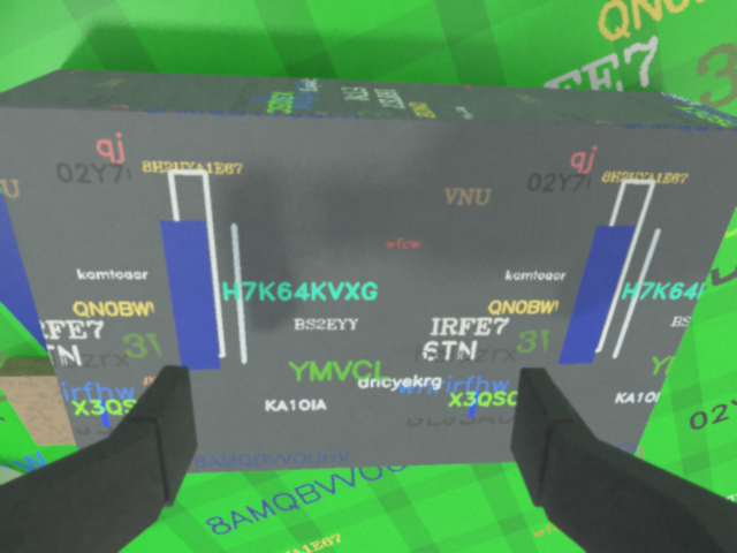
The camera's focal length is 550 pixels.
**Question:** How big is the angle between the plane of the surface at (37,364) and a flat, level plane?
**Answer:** Approx. 90°.

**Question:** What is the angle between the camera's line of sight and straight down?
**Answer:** Approx. 30°.

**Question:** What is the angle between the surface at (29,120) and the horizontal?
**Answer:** Approx. 0°.

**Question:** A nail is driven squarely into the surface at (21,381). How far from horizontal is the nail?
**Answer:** Approx. 79°.

